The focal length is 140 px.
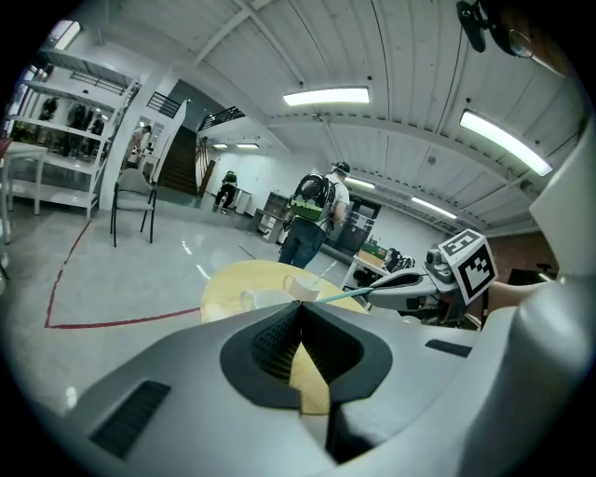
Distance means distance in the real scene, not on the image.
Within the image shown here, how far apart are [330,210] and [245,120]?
4.304m

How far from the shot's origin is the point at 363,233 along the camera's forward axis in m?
4.878

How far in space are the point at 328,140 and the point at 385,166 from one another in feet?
5.081

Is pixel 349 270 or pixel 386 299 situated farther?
pixel 349 270

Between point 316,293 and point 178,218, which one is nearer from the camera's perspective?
point 316,293

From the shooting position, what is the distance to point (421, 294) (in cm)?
14.6

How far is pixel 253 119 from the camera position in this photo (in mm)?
2657

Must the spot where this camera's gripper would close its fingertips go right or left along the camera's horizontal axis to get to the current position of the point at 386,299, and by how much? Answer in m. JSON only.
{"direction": "right", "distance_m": 0.123}

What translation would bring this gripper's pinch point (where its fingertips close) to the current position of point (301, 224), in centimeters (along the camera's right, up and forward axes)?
(2.2, 17.1, 131.3)

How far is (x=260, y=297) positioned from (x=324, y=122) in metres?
2.915

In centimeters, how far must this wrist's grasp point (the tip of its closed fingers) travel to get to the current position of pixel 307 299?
27.9

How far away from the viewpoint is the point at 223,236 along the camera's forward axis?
2.710m

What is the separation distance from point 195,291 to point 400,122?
3478mm

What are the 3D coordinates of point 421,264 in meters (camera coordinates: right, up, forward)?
(4.362, -1.016, 3.999)

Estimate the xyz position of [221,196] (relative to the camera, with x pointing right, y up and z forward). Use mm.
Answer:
(-2337, 1198, 3869)

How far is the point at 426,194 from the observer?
115.90 inches

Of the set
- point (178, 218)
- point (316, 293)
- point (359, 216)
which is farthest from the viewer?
point (359, 216)

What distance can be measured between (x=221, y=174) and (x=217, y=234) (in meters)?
4.073

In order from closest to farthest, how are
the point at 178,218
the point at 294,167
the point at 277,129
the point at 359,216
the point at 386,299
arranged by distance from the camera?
1. the point at 386,299
2. the point at 178,218
3. the point at 277,129
4. the point at 294,167
5. the point at 359,216

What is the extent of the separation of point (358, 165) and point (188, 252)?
4333 millimetres

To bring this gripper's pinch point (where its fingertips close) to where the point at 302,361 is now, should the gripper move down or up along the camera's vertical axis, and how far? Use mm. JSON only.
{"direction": "down", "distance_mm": 211}

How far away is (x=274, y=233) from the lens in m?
3.687

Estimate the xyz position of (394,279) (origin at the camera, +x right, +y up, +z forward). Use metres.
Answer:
(0.169, -0.077, 0.214)

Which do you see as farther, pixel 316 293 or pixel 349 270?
pixel 349 270

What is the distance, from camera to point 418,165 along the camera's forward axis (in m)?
2.231

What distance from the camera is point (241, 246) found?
2.668 m

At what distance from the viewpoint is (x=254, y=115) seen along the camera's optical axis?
258.1cm
